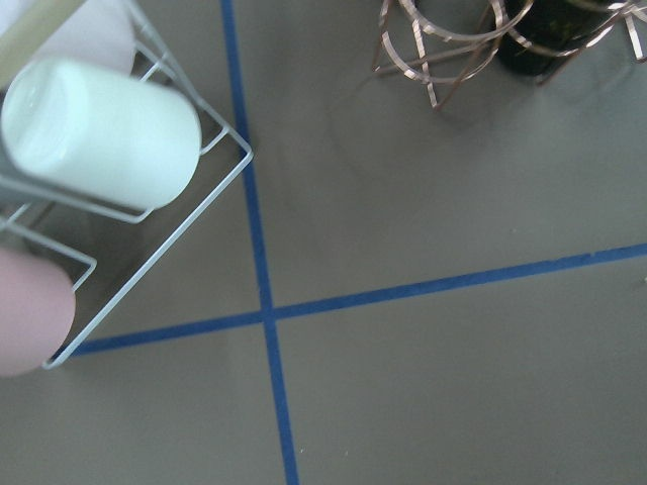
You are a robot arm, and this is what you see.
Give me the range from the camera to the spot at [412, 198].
384 mm
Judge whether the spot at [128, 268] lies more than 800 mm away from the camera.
no
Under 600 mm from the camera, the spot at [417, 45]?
yes
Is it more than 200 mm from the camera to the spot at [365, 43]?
yes
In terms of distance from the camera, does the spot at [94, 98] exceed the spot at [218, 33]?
no
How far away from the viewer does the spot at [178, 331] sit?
375 mm
